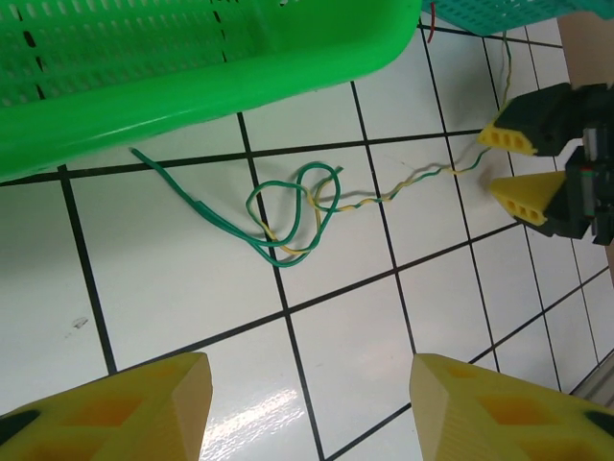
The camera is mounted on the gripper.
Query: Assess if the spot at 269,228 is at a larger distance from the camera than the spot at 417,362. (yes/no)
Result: Yes
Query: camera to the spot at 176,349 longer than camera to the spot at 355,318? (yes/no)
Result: No
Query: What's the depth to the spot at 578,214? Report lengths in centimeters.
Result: 27.2 centimeters
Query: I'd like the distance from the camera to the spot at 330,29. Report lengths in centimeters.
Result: 20.9 centimeters
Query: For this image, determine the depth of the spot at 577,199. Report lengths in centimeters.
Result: 26.5 centimeters
